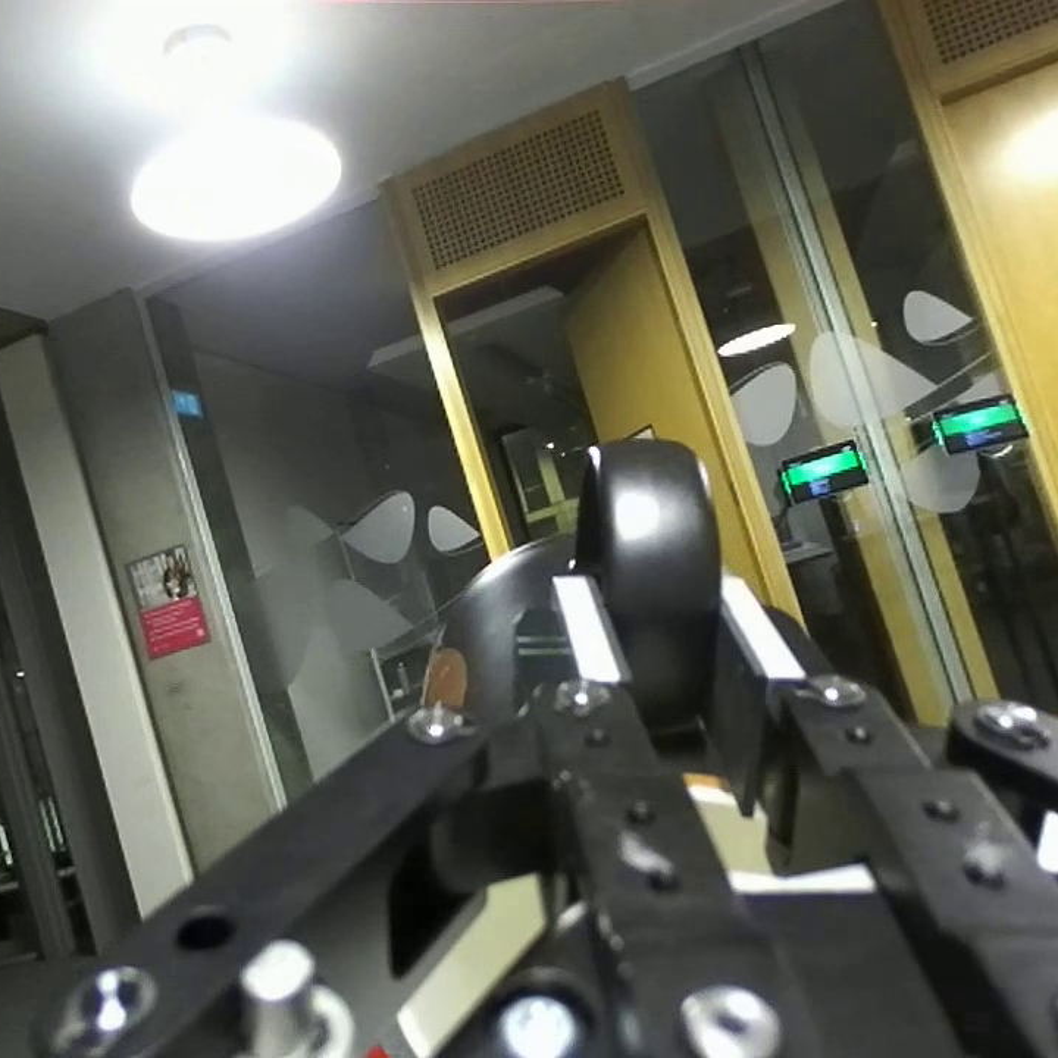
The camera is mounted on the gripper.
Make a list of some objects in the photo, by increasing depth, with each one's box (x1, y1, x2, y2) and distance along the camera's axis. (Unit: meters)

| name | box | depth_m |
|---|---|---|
| white ceiling lamp | [131, 115, 342, 241] | 2.898 |
| illuminated exit sign | [932, 395, 1029, 453] | 3.572 |
| illuminated exit sign | [779, 441, 868, 504] | 3.675 |
| wooden door | [566, 226, 763, 585] | 4.159 |
| red poster | [128, 545, 210, 660] | 4.326 |

